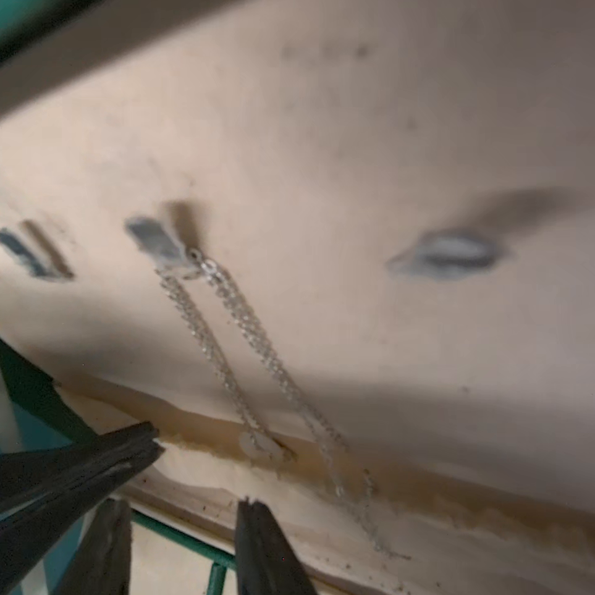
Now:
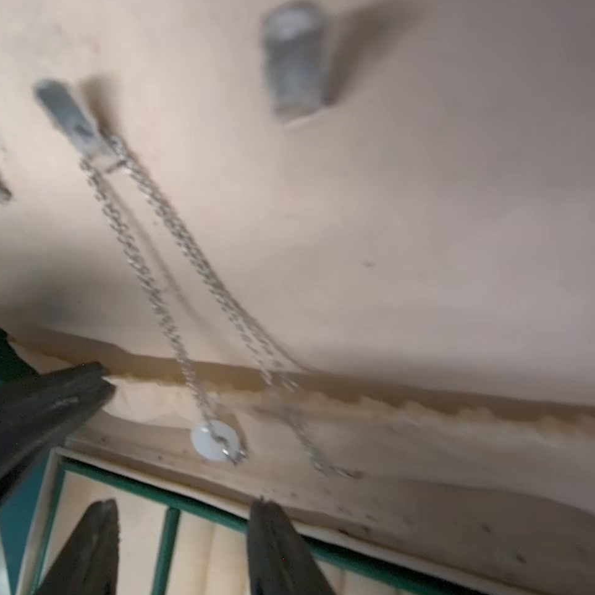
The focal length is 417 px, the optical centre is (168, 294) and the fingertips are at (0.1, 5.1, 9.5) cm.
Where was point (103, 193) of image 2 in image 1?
[176, 292]
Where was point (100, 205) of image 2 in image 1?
[172, 301]
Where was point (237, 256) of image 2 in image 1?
[317, 362]
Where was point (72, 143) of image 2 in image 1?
[153, 258]
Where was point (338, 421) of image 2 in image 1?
[409, 522]
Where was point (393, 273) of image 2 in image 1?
[494, 398]
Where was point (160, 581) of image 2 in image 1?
out of view
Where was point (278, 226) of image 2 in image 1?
[369, 347]
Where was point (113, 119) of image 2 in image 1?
[200, 238]
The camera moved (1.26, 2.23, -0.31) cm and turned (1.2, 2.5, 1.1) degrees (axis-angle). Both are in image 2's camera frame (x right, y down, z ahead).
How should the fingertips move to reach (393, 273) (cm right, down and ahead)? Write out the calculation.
Match in image 1: (494, 398)
Lens distortion: small
Corrected for the turn = (494, 398) rotated by (-1.2, -2.5, -1.1) degrees = (469, 398)
Parallax in y = 398 - 273 = 125 px
Pixels from centre = 398 - 294 = 104 px
Depth = (focal length * move down - pixels from centre * move ahead) / parallax = (417 * 2.23 - 104 * (-0.31)) / 125 = (929.91 - (-32.24)) / 125 = 962.15 / 125 = 7.7 cm
Right of the camera = (x - centre x) * depth / focal length = (393 - 168) * 7.7 / 417 = 4.2 cm
Down from the camera = (y - centre y) * depth / focal length = (273 - 294) * 7.7 / 417 = -0.4 cm
From the fingertips = (right, down, depth) - fingertips = (4.2, -0.4, 7.7) - (0.1, 5.1, 9.5) = (4.1, -5.5, -1.8) cm
Between the fingers? no
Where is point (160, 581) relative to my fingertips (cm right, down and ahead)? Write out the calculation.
Match in image 1: out of view, so can't triangulate
Depth ~ 16.0 cm
Right of the camera ~ -0.3 cm
Down from the camera ~ 10.3 cm
From the fingertips = (right, down, depth) - fingertips = (-0.3, 10.3, 16.0) - (0.1, 5.1, 9.5) = (-0.4, 5.2, 6.5) cm
Between the fingers? no
